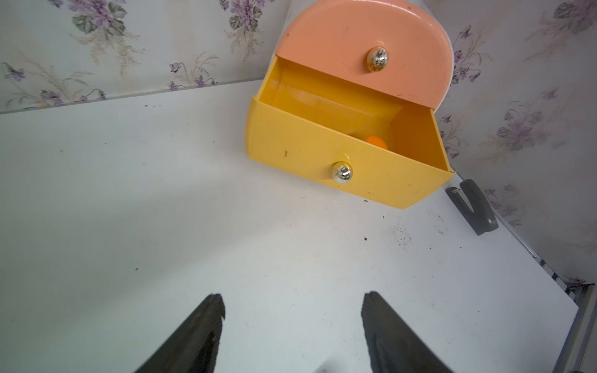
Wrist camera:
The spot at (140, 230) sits 11 in from the camera.
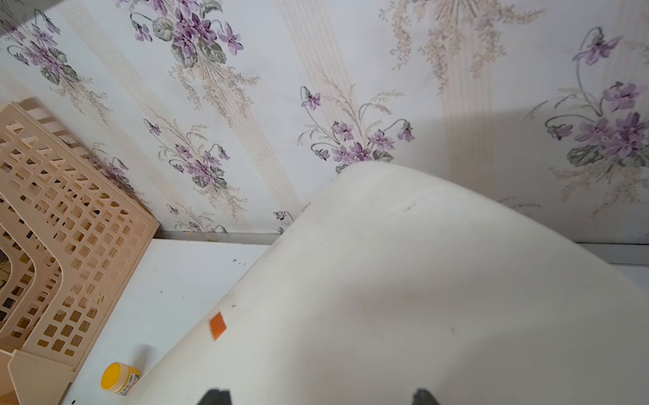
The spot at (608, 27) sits 9 in from the camera.
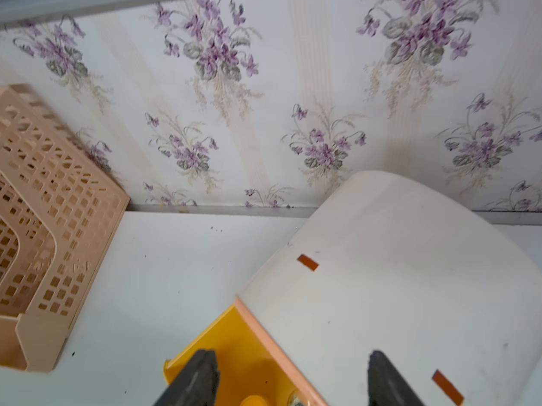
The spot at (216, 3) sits 12 in from the camera.
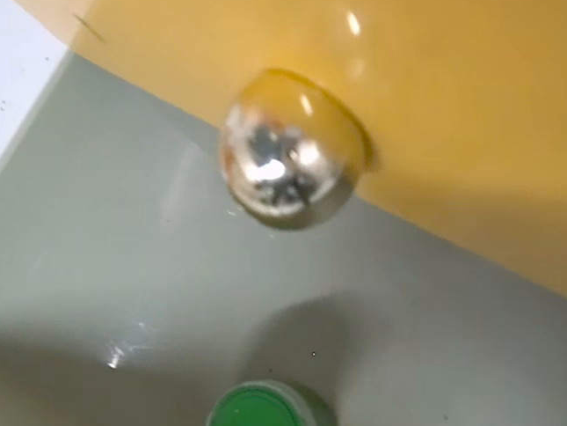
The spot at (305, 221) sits 4 in from the camera.
